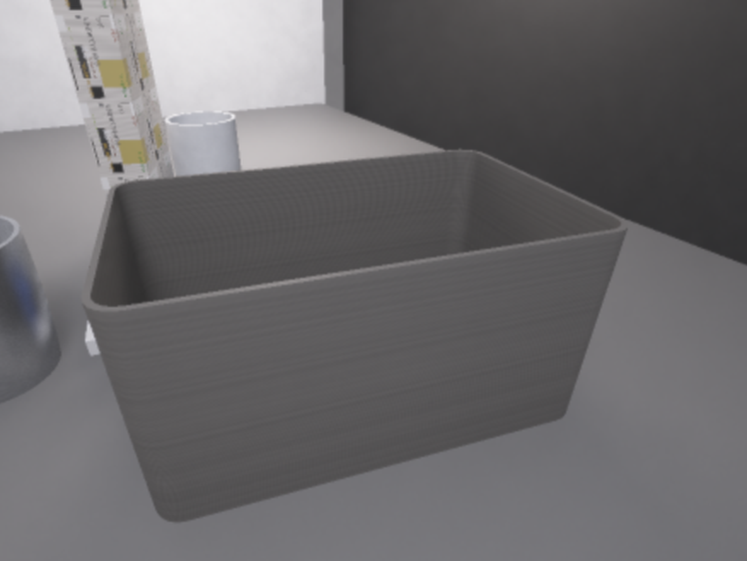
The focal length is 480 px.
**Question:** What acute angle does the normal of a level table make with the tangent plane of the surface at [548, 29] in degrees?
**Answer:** 0 deg

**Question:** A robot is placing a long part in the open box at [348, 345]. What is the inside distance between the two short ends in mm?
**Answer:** 251 mm

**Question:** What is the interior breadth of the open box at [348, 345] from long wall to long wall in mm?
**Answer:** 158 mm

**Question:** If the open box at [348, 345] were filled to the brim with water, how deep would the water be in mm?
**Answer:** 125 mm

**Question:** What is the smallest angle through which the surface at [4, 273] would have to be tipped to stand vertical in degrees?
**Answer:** 0 deg

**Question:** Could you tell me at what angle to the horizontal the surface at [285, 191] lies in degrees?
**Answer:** 90 deg

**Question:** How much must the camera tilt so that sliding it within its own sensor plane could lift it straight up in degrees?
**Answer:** 29 deg

